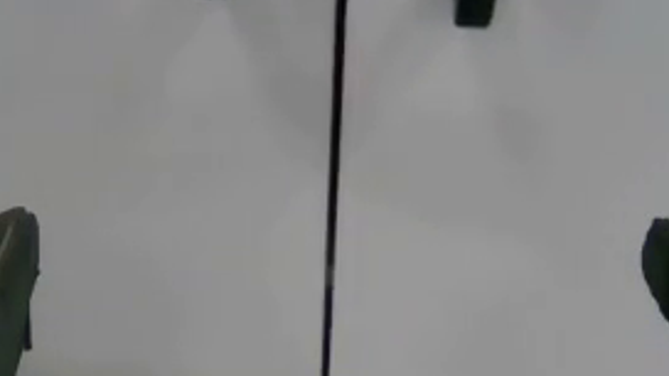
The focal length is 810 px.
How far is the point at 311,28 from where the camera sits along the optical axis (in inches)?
10.27

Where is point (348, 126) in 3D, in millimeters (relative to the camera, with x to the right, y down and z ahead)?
(4, -21, 285)

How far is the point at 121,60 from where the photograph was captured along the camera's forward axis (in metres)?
0.279

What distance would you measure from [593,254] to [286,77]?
0.444ft

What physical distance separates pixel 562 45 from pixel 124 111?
152 mm

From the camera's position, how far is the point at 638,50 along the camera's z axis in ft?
0.827

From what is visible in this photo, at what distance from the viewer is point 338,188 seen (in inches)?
12.04

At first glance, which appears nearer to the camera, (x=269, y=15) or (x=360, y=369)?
(x=269, y=15)

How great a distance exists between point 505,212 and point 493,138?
35 millimetres

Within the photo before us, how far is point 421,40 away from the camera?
0.848 ft

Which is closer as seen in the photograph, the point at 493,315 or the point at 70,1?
the point at 70,1

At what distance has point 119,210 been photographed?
0.331 m

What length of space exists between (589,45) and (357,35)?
0.230ft

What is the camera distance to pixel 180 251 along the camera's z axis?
0.343m

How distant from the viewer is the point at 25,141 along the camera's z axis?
31.2 cm

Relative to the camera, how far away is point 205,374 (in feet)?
1.334

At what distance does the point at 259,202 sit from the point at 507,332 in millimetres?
124

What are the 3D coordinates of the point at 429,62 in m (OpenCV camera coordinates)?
(0.029, -0.039, 0.264)

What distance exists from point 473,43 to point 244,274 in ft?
0.481

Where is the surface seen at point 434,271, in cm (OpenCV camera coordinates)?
(4.0, 3.4, 32.9)

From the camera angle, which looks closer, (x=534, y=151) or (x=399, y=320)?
(x=534, y=151)
